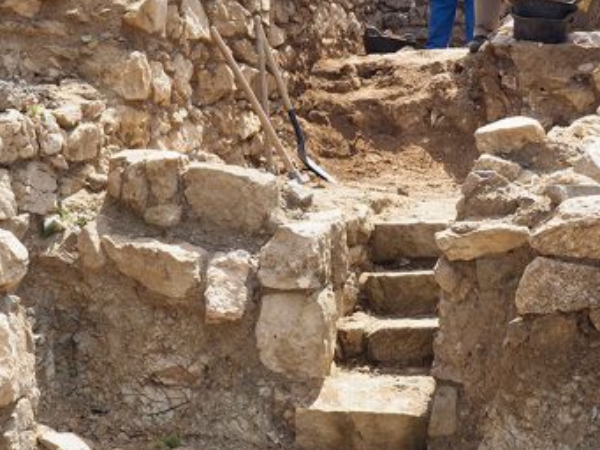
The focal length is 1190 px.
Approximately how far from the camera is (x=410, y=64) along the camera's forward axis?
8902 millimetres

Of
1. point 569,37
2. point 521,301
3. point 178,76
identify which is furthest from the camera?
point 569,37

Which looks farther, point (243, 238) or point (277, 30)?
point (277, 30)

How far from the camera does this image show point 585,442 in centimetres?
448

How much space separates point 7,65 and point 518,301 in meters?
2.83

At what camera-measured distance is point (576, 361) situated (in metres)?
4.56

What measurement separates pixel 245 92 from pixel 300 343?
270 cm

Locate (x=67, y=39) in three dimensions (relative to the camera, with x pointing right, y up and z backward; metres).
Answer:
(-1.18, 0.94, -6.03)

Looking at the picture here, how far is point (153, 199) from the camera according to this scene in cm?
533

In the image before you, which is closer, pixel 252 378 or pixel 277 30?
pixel 252 378

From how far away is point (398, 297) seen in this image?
5.86m

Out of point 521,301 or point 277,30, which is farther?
point 277,30

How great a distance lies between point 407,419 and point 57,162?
74.5 inches

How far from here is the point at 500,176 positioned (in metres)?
5.09

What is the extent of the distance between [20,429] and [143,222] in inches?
45.9

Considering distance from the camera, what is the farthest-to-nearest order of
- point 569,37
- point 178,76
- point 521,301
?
point 569,37
point 178,76
point 521,301

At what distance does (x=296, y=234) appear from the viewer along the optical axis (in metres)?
5.17

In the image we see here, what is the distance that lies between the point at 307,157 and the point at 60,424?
3.20 m

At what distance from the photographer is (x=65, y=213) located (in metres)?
5.25

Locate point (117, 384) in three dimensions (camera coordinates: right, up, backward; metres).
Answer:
(-0.80, -0.69, -5.22)

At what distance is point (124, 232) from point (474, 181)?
155cm

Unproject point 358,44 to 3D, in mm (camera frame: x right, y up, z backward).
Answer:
(511, 1587, -10426)

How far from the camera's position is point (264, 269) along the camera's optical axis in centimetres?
516
